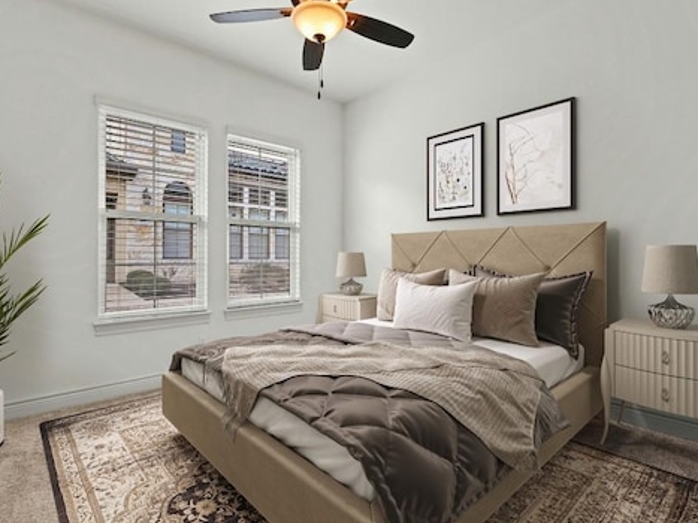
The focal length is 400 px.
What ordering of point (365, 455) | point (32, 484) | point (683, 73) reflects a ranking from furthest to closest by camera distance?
point (683, 73) → point (32, 484) → point (365, 455)

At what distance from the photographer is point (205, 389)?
219cm

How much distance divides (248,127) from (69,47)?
59.7 inches

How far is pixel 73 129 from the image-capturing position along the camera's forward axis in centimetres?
300

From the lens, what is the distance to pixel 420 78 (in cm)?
397

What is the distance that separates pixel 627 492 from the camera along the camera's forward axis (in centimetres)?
195

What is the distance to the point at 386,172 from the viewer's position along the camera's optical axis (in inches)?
171

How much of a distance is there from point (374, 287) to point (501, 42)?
260cm

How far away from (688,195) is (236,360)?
284 centimetres

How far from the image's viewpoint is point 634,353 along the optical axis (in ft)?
7.63

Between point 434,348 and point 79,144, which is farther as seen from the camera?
point 79,144

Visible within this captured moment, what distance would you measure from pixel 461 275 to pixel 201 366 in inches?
75.1

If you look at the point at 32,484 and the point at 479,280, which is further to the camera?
the point at 479,280

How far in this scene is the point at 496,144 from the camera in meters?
3.38

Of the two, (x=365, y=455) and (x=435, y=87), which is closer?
(x=365, y=455)

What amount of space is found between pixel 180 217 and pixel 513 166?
113 inches

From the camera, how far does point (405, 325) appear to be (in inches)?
110

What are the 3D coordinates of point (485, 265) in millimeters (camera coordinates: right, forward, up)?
(1102, 3272, -28)

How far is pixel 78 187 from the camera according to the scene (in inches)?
119

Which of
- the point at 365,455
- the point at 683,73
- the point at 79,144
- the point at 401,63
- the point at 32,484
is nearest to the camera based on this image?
the point at 365,455

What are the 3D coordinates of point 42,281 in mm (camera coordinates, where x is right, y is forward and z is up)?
(-2206, 2861, -143)

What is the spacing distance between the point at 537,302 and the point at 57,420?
10.9ft

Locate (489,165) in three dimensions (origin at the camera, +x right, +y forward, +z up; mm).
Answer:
(1199, 3437, 826)
